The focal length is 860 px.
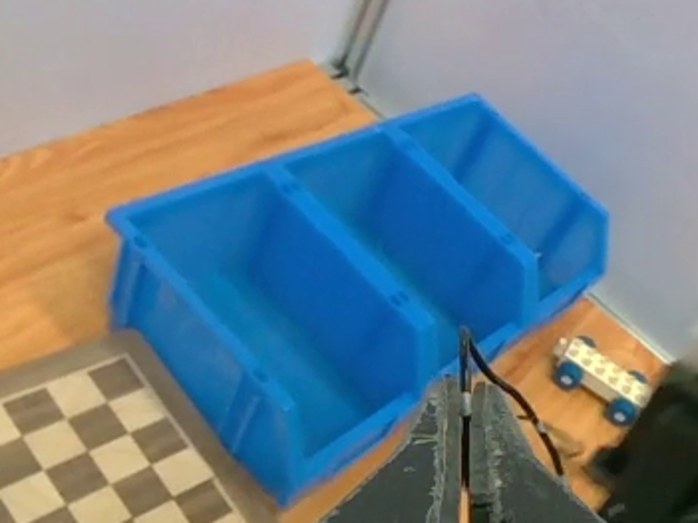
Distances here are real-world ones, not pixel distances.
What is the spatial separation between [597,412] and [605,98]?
13.84 inches

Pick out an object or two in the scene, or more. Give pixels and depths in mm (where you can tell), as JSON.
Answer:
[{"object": "small toy car", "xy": [597, 376], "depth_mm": 831}, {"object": "black cable", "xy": [496, 378]}]

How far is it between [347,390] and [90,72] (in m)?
0.371

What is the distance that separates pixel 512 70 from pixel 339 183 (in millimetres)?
293

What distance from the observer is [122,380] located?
66.4 cm

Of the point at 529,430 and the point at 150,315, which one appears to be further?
the point at 529,430

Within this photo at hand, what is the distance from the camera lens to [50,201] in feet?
2.609

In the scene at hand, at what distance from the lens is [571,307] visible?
0.894m

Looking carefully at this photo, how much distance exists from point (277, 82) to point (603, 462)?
75.9 cm

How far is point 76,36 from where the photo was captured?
0.782m

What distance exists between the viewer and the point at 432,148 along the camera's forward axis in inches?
36.69

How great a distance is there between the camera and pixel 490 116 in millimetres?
935

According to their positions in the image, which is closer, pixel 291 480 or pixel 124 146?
pixel 291 480

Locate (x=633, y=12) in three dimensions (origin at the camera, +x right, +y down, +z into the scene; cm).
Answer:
(29.9, -26.2, 88.1)

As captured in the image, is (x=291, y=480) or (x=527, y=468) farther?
(x=291, y=480)

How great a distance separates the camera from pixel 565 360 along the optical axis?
83.5 centimetres

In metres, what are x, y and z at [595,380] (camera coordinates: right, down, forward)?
(0.248, 0.120, 0.834)

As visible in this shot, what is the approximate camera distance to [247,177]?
0.732m
